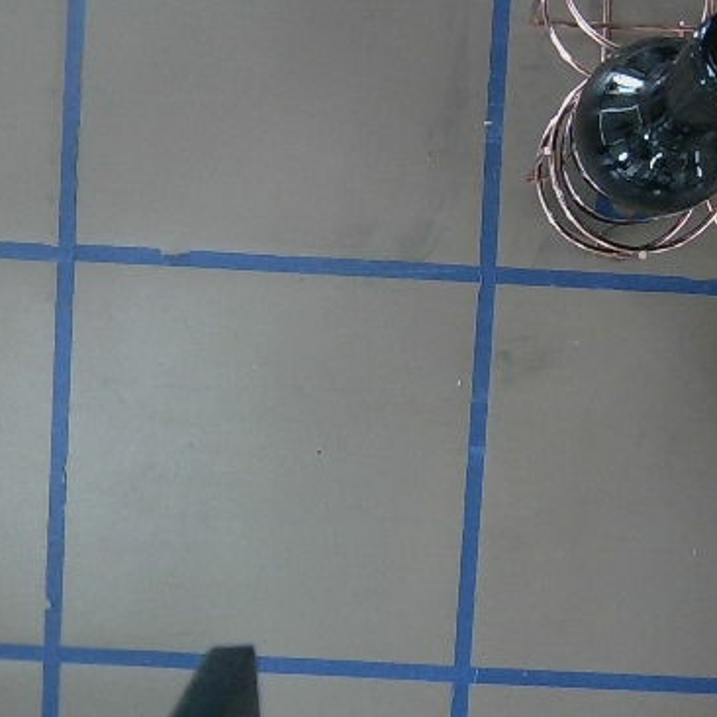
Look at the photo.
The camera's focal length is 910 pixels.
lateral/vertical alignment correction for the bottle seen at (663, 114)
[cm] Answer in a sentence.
The planar move that aligns the end effector with the bottle seen at (663, 114) is 6.2 centimeters right and 12.0 centimeters up.
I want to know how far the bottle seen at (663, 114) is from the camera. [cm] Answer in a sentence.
The depth at the bottle seen at (663, 114) is 33.6 centimeters.
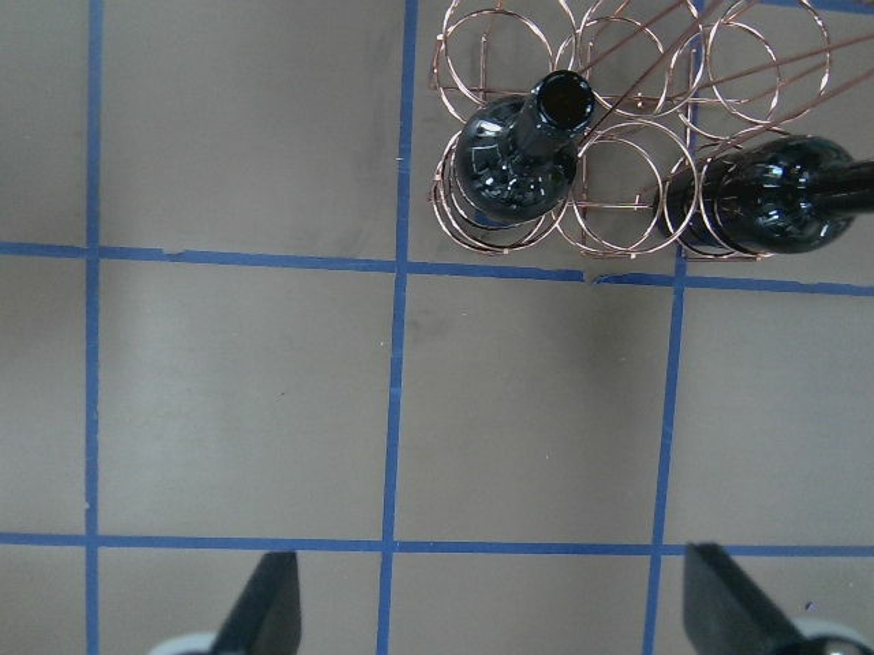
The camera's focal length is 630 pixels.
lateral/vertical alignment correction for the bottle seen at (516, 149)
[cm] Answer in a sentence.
The planar move that aligns the end effector with the bottle seen at (516, 149) is 2.7 centimeters right and 13.5 centimeters up.
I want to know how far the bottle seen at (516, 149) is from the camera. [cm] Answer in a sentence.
The depth at the bottle seen at (516, 149) is 32.9 centimeters.
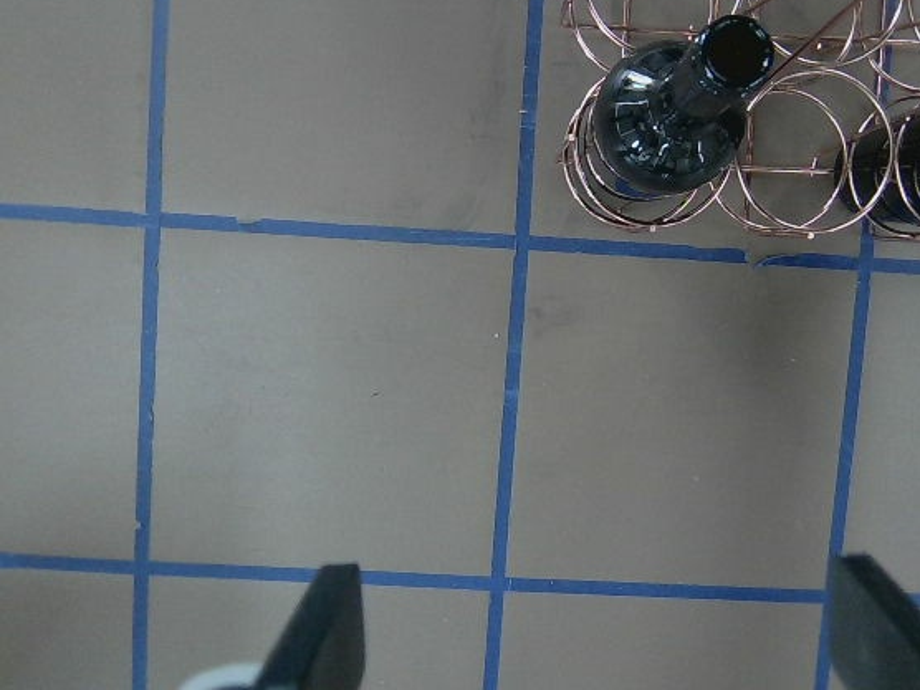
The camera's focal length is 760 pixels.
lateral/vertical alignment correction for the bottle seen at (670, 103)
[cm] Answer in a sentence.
The planar move that aligns the end effector with the bottle seen at (670, 103) is 4.6 centimeters right and 12.3 centimeters up.
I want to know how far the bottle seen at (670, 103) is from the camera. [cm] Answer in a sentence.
The depth at the bottle seen at (670, 103) is 32.3 centimeters.
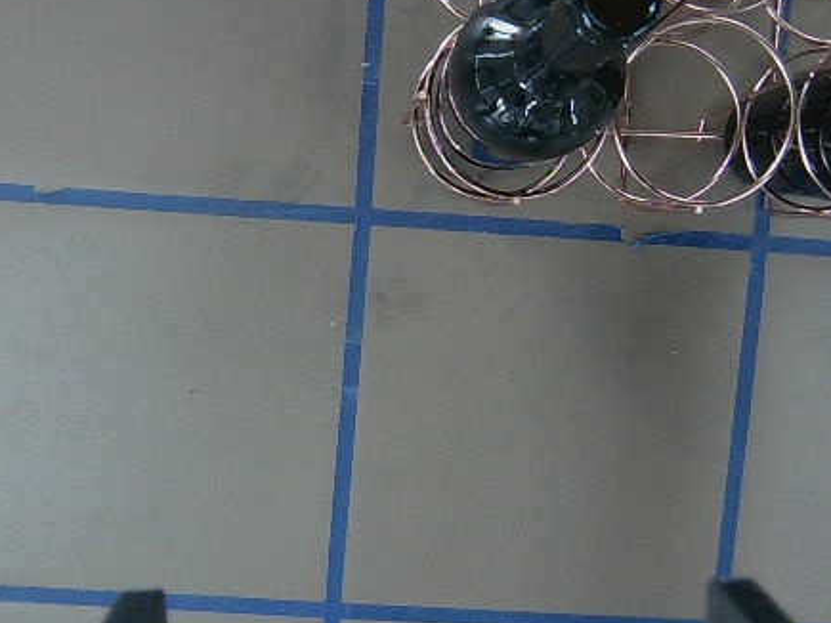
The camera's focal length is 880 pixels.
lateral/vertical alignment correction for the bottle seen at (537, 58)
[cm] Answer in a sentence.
The planar move that aligns the end effector with the bottle seen at (537, 58) is 5.1 centimeters right and 12.4 centimeters up.
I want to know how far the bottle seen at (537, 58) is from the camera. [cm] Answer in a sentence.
The depth at the bottle seen at (537, 58) is 32.7 centimeters.
